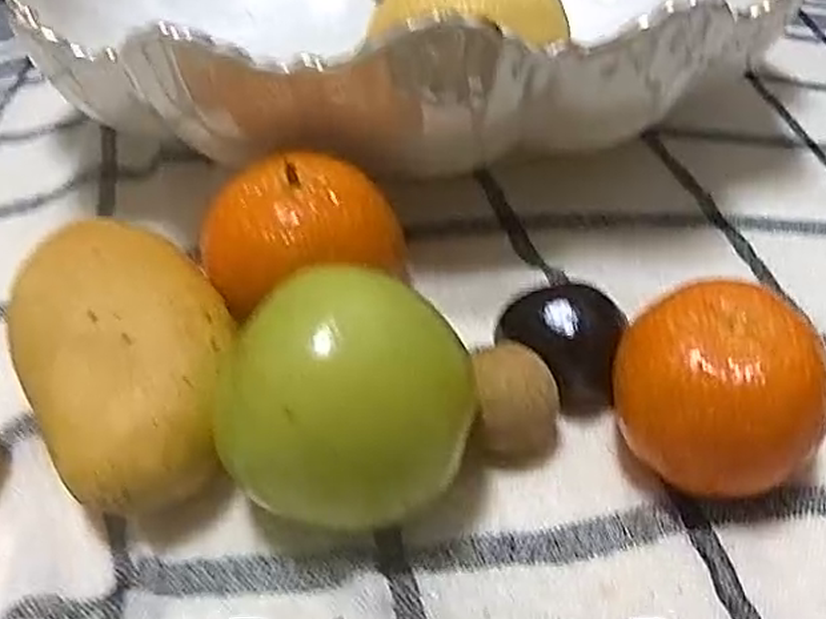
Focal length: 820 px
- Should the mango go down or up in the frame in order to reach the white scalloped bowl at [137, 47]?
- Up.
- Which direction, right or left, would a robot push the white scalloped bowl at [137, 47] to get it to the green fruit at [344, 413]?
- Right.
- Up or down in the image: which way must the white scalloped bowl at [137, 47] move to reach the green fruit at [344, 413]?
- Down.
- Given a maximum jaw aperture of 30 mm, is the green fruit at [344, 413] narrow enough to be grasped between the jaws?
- No.
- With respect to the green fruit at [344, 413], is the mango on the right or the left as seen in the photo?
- Left.
